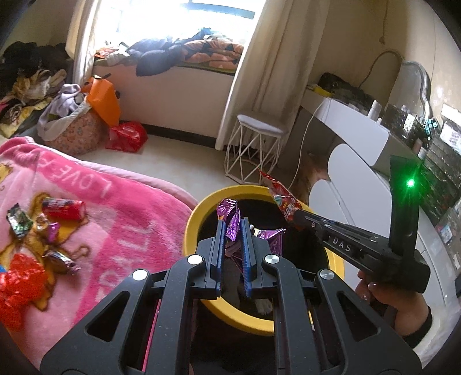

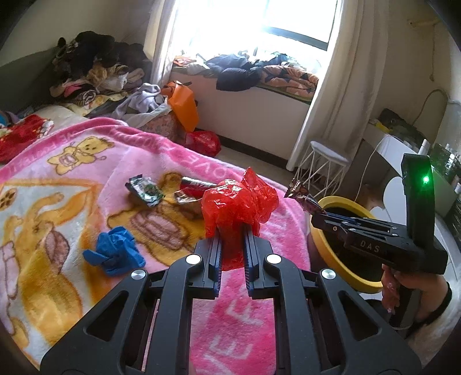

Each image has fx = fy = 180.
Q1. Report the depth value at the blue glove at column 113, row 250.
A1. 17.4 centimetres.

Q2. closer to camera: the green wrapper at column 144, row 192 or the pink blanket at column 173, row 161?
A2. The green wrapper.

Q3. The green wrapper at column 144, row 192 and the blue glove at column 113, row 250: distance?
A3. 14.8 centimetres.

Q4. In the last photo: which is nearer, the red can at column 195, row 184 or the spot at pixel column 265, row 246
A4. The spot at pixel column 265, row 246.

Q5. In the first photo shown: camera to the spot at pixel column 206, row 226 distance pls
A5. 27.4 centimetres.

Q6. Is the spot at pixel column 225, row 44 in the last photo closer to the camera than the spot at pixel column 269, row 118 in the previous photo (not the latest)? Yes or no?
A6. No.

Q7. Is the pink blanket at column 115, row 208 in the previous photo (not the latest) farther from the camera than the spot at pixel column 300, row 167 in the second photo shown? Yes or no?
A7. No.

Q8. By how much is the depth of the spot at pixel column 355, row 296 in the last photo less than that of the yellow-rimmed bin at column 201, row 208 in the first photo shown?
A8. 23.1 centimetres.

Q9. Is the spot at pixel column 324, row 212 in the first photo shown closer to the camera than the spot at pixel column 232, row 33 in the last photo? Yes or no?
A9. Yes.

